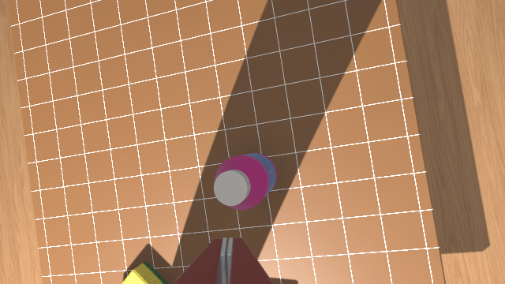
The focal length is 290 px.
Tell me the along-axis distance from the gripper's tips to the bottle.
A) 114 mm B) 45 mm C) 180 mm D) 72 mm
A

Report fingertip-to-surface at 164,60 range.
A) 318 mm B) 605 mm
A

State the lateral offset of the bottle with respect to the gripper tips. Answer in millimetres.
Right: 7 mm.

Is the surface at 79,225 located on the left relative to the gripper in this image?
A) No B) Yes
B

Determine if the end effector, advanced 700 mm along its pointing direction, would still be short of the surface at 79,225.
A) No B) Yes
A

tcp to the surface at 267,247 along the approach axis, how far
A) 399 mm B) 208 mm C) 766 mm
B

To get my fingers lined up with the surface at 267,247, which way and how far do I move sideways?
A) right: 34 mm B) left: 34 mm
A

